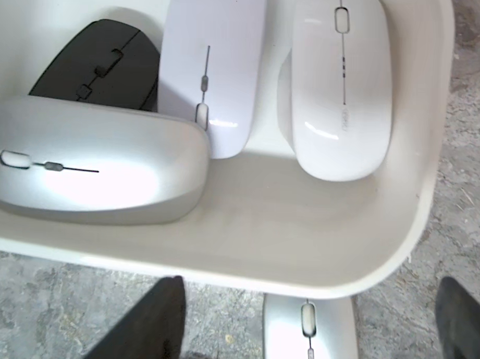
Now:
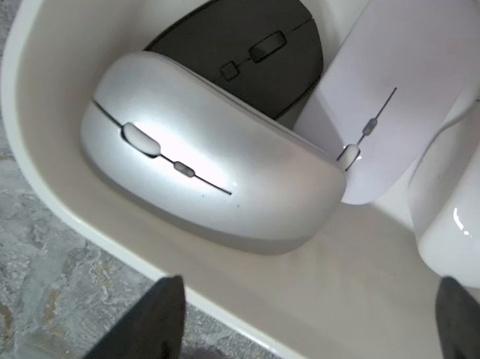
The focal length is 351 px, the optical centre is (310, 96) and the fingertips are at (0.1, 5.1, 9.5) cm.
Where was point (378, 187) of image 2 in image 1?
[243, 132]
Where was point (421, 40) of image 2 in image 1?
[215, 5]
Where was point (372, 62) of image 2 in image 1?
[187, 37]
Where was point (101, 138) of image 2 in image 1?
out of view
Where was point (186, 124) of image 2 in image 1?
[44, 132]
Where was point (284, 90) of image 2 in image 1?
[135, 89]
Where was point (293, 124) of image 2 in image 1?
[158, 113]
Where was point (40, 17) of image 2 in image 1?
out of view
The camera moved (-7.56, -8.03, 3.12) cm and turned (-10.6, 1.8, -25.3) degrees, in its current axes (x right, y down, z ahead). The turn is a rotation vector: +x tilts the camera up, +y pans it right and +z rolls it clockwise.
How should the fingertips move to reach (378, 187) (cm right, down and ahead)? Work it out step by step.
In image 1: (243, 132)
Lens distortion: small
Without the rotation = (243, 132) rotated by (10.6, -1.8, 25.3) degrees = (237, 34)
Disparity in y = 34 - 187 = -153 px
Pixels from centre = 34 - 96 = -62 px
Depth = (focal length * move down - pixels from centre * move ahead) / disparity = (351 * (-8.03) - (-62) * 3.12) / (-153) = (-2818.53 - (-193.44)) / (-153) = -2625.09 / (-153) = 17.2 cm
Right of the camera ≈ 3.3 cm
Down from the camera ≈ 4.2 cm
From the fingertips = (right, down, depth) - fingertips = (3.3, 4.2, 17.2) - (0.1, 5.1, 9.5) = (3.2, -0.9, 7.7) cm
Between the fingers? no
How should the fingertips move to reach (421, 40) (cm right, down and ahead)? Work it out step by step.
In image 1: (215, 5)
Lens distortion: small
Without the rotation = (215, 5) rotated by (10.6, -1.8, 25.3) degrees = (263, -106)
Disparity in x = 263 - 421 = -158 px
Pixels from centre = 263 - 310 = -47 px
Depth = (focal length * move right - pixels from centre * move ahead) / disparity = (351 * (-7.56) - (-47) * 3.12) / (-158) = (-2653.56 - (-146.64)) / (-158) = -2506.92 / (-158) = 15.9 cm
Right of the camera ≈ 5.0 cm
Down from the camera ≈ -2.3 cm
From the fingertips = (right, down, depth) - fingertips = (5.0, -2.3, 15.9) - (0.1, 5.1, 9.5) = (4.9, -7.4, 6.4) cm
Between the fingers? no
